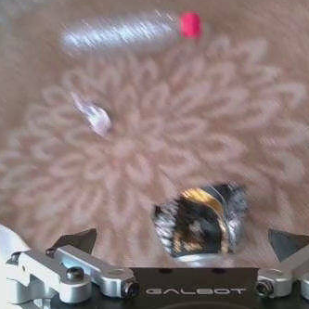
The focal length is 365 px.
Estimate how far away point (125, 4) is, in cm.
65.5
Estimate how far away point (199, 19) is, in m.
0.555
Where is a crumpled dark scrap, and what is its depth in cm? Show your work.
Position in the image: (202, 218)
Edge pixels: (156, 231), (245, 214)
Size in the image = √((245 − 156)² + (231 − 214)²) = 91 px
Real size ≈ 8.5 cm
Depth = focal length × real size ÷ size in the image = 365 × 8.5 ÷ 91 = 34.1 cm
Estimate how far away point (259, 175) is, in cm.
38.0
